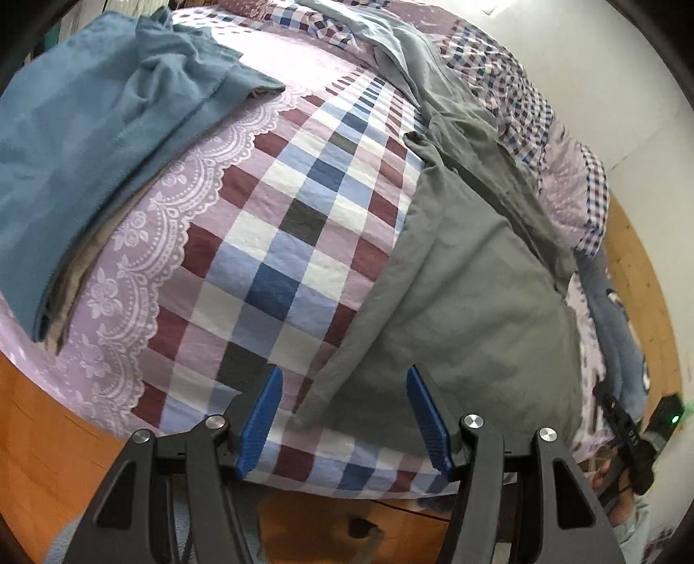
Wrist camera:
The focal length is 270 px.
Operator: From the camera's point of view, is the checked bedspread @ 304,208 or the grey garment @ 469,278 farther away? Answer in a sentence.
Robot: In terms of distance to the camera, between the grey garment @ 469,278 and the checked bedspread @ 304,208 the larger belongs to the grey garment.
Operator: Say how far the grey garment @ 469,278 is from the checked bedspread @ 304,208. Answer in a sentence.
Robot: Measured in 3D, the distance from the grey garment @ 469,278 to the checked bedspread @ 304,208 is 145 millimeters.
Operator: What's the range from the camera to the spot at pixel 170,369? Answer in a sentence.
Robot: The camera sees the spot at pixel 170,369 at a depth of 123 millimeters.
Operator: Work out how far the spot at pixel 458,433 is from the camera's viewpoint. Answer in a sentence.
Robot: The spot at pixel 458,433 lies at roughly 69 millimeters from the camera.
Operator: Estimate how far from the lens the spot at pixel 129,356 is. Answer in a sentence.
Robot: The estimated depth of the spot at pixel 129,356 from the camera is 113 millimeters.
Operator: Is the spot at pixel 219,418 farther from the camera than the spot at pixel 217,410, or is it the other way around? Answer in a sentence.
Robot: In this photo, of the spot at pixel 219,418 and the spot at pixel 217,410, the more distant one is the spot at pixel 217,410.
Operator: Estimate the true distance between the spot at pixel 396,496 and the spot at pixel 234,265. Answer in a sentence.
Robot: The direct distance between the spot at pixel 396,496 and the spot at pixel 234,265 works out to 223 millimeters.
